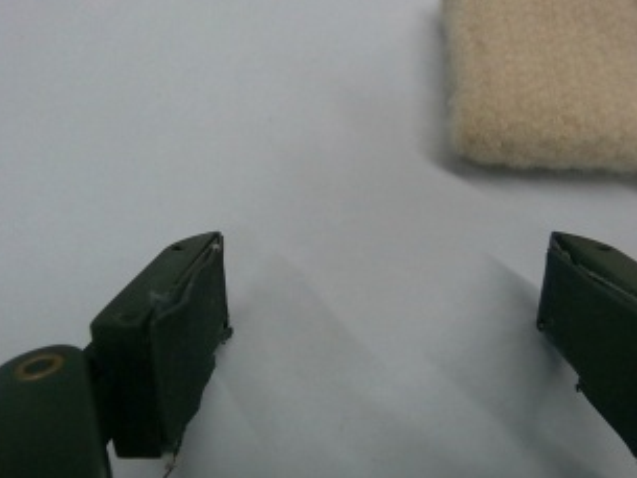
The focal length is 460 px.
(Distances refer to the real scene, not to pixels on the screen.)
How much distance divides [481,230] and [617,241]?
34mm

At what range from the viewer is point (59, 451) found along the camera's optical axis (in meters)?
0.049

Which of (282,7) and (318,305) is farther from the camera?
(282,7)

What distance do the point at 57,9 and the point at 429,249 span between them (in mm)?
162

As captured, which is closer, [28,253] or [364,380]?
[364,380]

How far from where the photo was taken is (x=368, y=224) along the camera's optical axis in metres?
0.117

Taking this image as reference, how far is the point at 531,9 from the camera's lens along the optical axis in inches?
4.91

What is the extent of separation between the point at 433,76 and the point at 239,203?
0.242 ft

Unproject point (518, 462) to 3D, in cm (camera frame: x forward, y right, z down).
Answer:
(8.9, 4.0, 4.5)

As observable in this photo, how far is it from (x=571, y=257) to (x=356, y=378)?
50 millimetres

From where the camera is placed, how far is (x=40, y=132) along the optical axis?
142 millimetres

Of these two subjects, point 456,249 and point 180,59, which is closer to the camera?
point 456,249

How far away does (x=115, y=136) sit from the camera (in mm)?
138

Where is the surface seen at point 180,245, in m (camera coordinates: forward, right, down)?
(0.087, -0.026, 0.001)

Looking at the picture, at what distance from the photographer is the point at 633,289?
65 millimetres

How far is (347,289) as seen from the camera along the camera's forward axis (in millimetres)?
109

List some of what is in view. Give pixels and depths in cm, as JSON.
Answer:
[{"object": "cream cuff", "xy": [612, 80], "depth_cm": 11.3}]

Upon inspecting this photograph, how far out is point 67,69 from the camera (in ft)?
0.509
